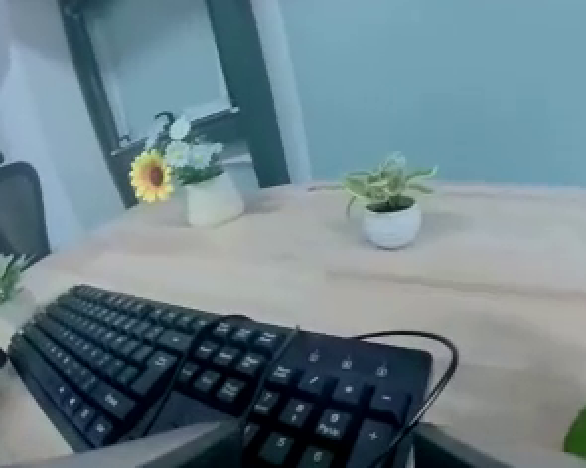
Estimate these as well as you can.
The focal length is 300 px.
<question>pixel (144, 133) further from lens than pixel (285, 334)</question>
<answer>Yes.</answer>
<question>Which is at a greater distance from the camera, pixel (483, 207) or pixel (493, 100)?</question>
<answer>Pixel (493, 100).</answer>
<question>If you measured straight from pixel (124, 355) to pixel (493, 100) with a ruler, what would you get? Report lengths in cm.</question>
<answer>87.7 centimetres.</answer>
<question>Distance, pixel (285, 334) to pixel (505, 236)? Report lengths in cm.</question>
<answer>25.9 centimetres.</answer>
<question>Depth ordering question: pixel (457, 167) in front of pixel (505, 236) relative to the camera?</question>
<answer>No.</answer>
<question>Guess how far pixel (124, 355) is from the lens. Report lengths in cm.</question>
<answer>21.3 centimetres.</answer>
